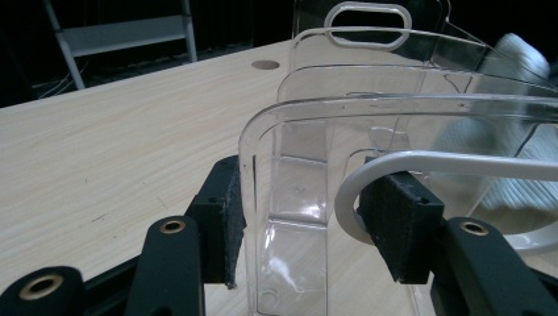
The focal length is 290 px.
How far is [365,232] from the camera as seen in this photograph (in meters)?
0.094

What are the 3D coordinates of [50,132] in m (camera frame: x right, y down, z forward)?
(-0.255, -0.029, 0.316)

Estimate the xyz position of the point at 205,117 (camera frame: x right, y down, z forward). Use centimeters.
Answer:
(-9.0, -5.0, 35.2)

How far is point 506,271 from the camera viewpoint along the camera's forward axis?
52 mm

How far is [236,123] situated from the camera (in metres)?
0.346

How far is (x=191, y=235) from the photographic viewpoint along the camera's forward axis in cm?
6.4

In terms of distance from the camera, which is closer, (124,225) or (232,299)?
(232,299)

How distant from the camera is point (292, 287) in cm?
18.4

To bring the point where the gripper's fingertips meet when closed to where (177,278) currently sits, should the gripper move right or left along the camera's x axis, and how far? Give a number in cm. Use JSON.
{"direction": "left", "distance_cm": 2.8}

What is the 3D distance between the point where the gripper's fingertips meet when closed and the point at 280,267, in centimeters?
10.5

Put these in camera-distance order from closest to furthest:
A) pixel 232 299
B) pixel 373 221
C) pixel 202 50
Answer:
pixel 373 221 < pixel 232 299 < pixel 202 50

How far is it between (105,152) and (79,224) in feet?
0.314

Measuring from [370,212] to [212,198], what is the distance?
4.9cm

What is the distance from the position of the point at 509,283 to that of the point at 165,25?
7.468 ft

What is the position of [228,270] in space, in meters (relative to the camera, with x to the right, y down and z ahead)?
(-0.014, 0.031, 0.078)

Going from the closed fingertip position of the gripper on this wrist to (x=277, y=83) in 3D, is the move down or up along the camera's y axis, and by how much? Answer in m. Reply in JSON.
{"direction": "up", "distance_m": 0.122}

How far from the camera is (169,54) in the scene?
7.577ft

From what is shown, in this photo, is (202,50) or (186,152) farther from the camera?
(202,50)

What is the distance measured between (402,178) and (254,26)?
5.569ft

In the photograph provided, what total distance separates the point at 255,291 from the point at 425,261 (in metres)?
0.132

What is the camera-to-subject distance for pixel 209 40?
8.028 ft

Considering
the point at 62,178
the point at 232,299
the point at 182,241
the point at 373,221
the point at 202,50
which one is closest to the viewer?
the point at 182,241

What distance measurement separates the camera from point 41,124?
32.8cm

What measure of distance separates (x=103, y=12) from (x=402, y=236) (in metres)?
2.191

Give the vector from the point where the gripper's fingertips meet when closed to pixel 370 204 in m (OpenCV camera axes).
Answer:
(0.019, 0.007, -0.024)

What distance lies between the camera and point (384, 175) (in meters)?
0.083
